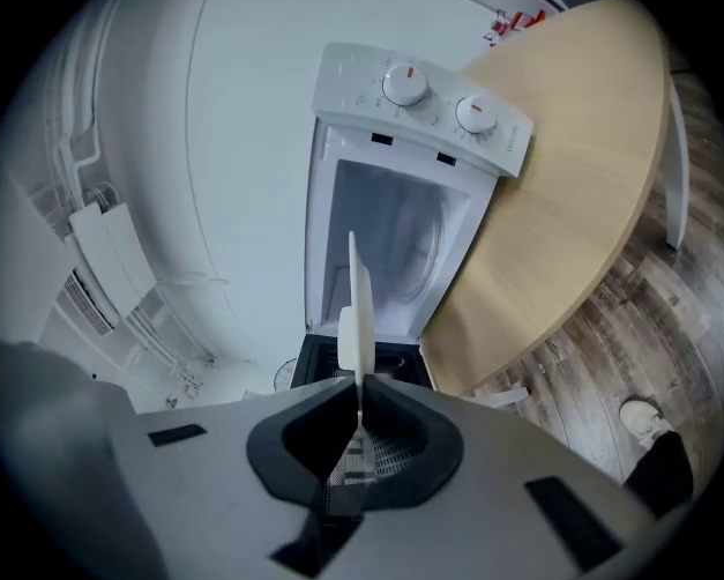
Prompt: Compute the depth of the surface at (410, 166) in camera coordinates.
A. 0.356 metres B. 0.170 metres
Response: B. 0.170 metres

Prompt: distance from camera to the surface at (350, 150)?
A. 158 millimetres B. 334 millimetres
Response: A. 158 millimetres

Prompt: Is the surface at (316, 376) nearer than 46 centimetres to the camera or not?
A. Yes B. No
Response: A. Yes

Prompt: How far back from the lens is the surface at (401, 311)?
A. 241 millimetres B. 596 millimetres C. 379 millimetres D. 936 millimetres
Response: C. 379 millimetres

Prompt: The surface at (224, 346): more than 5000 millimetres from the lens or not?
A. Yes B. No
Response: B. No

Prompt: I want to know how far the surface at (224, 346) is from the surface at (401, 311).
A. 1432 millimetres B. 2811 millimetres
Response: B. 2811 millimetres

